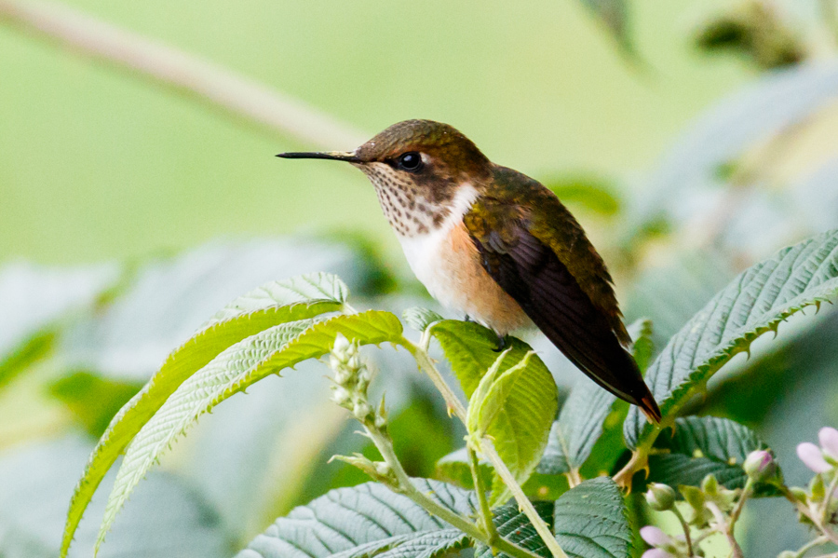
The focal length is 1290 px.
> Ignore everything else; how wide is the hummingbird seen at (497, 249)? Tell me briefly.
2.7 centimeters or so.
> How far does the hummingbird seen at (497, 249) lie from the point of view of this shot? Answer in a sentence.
It's 22.3 centimeters away.
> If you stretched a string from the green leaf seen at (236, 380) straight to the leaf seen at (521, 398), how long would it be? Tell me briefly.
Around 4.6 centimeters, point to point.
